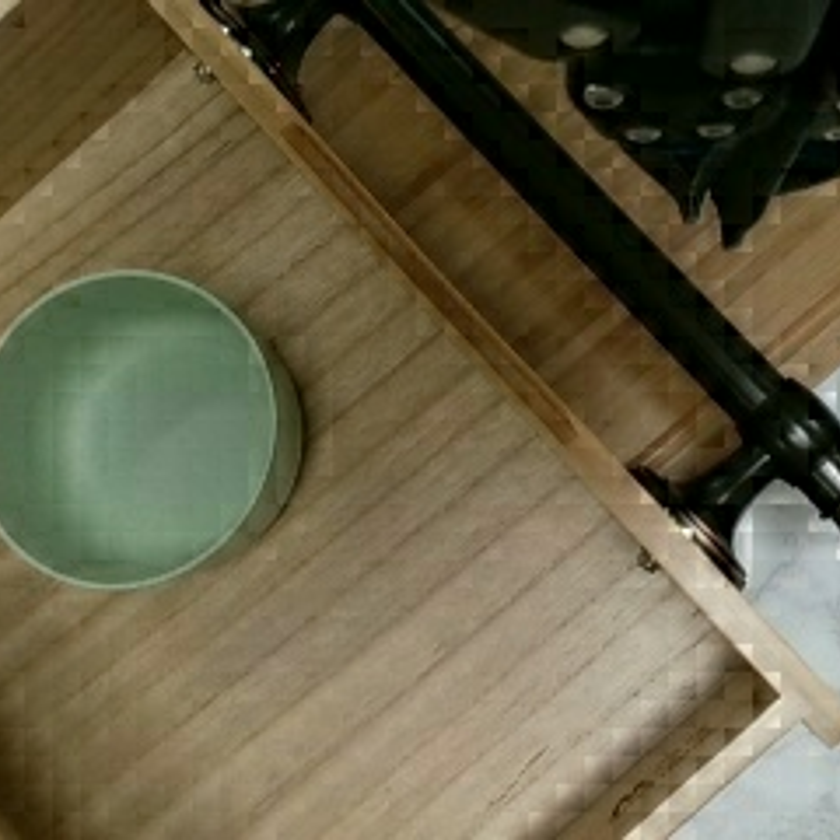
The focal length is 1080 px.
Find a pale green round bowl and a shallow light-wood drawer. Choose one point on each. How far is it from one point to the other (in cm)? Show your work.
Pale green round bowl: at (134, 425), depth ≈ 43.1 cm
Shallow light-wood drawer: at (442, 701), depth ≈ 41.4 cm
Difference in the image plane ≈ 16.3 cm
Depth difference = 43.1 − 41.4 = 1.7 cm
Distance = √(difference in the image plane² + depth difference²) = √(16.3² + 1.7²) = 16.4 cm
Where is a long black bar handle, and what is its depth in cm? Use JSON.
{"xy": [621, 264], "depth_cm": 36.6}
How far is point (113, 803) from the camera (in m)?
0.423
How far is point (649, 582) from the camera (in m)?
0.411
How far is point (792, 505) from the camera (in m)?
0.441
